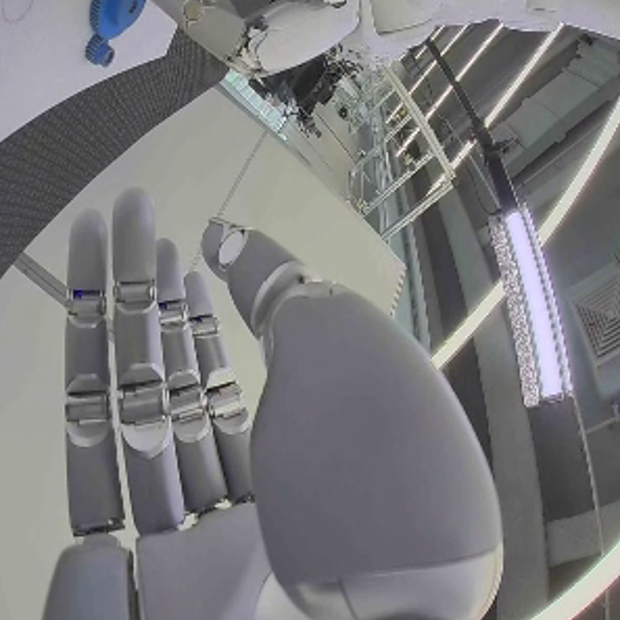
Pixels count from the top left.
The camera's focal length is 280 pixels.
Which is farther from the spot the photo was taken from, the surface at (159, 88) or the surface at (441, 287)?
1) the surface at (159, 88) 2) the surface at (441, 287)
2

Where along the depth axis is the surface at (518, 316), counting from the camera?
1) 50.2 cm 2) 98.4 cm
1

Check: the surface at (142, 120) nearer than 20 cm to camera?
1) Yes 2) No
2

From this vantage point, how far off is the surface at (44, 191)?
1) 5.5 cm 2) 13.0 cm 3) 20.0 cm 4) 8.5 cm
3

